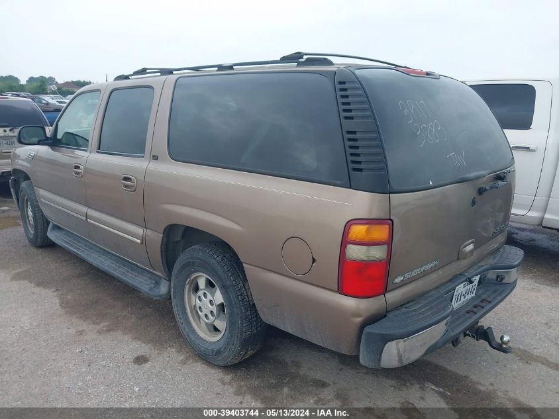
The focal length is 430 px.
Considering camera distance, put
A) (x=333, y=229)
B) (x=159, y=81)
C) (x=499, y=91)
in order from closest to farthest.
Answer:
(x=333, y=229)
(x=159, y=81)
(x=499, y=91)

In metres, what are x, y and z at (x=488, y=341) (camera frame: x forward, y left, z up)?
(2.59, -1.25, -0.79)

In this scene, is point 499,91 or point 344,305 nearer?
point 344,305

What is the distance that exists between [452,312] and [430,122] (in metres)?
1.03

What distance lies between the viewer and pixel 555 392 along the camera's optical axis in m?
2.58

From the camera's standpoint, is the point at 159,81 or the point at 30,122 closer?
the point at 159,81

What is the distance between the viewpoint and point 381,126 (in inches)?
79.8

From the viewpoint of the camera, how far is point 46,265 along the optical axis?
452cm

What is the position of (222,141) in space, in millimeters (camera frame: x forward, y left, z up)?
(2601, 345, 407)

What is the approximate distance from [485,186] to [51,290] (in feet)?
12.1

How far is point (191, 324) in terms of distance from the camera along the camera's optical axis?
9.56 feet

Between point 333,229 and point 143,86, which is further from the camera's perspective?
point 143,86

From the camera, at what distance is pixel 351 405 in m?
2.46

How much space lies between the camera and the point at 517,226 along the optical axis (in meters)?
6.20

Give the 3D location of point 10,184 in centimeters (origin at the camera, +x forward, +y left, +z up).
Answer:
(526, 328, 31)

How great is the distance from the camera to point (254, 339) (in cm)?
259

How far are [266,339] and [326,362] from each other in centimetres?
50

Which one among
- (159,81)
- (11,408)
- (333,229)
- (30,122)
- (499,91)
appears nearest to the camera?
(333,229)

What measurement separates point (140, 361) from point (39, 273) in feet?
6.85

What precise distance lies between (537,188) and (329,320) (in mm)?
3631

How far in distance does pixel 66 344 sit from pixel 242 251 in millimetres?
1627

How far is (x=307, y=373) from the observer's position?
2.75m

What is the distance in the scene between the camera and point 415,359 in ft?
6.87
